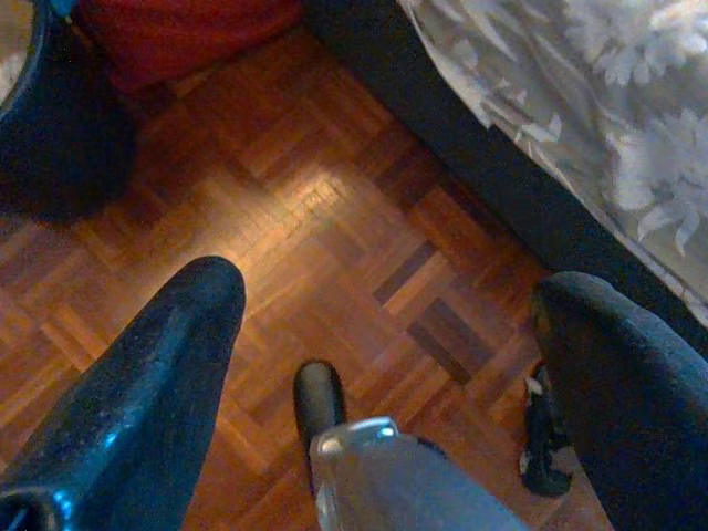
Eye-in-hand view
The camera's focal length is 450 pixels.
**Question:** What's the camera's distance to point (571, 376)?
**Answer:** It's 3.4 in away.

**Question:** What's the camera's distance to point (236, 454)?
**Answer:** It's 25.6 in away.

**Question:** What's the camera's distance to point (668, 374)?
**Answer:** It's 2.5 in away.

